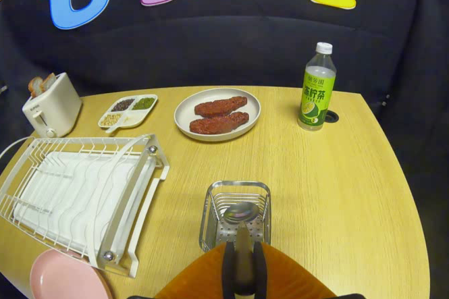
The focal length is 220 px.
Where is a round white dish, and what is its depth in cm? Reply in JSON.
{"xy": [190, 109], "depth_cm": 51.4}
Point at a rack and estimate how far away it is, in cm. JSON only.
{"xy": [80, 194], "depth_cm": 33.2}
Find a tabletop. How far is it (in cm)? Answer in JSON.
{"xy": [350, 191], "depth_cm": 34.2}
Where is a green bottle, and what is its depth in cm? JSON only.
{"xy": [317, 88], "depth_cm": 37.8}
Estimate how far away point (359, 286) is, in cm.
22.4
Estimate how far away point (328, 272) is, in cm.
24.8
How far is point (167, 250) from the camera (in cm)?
27.8
